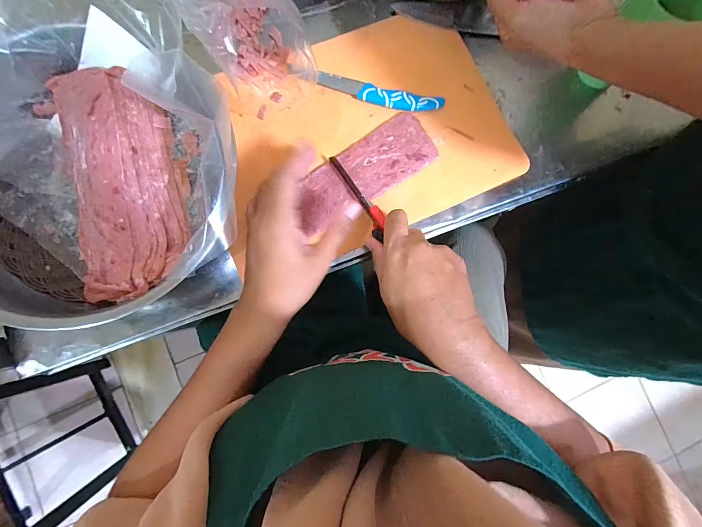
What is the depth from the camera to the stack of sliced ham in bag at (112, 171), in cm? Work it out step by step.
Opposite edges: (85, 68), (143, 294)
Real span parallel to the image plane ≈ 22.4 cm
Span in the image = √((143 - 85)² + (294 - 68)²) = 233 px
Focal length ≈ 330 px
Depth = focal length × real span / span in the image = 330 × 22.4 / 233 = 31.7 cm
